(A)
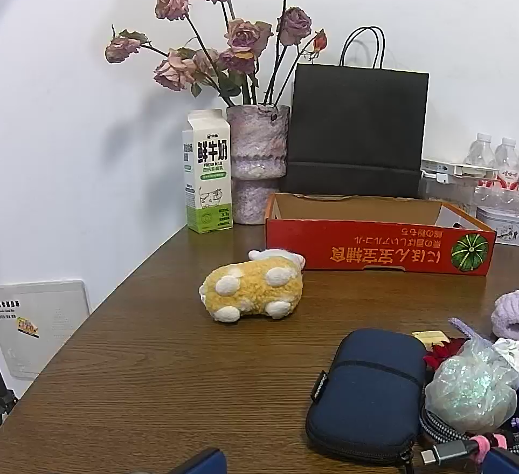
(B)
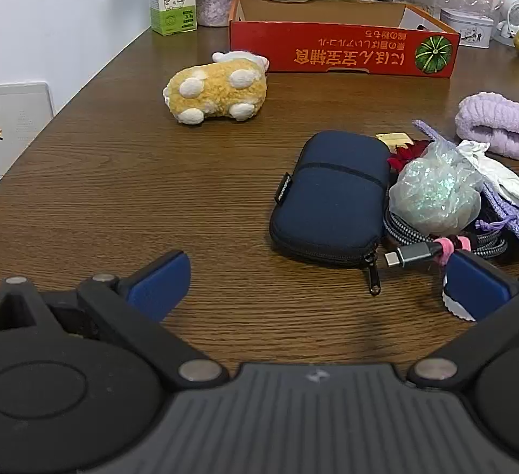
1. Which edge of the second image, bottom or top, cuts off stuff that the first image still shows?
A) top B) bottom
A) top
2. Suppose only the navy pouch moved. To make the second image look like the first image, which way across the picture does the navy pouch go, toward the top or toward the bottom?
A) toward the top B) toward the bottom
B) toward the bottom
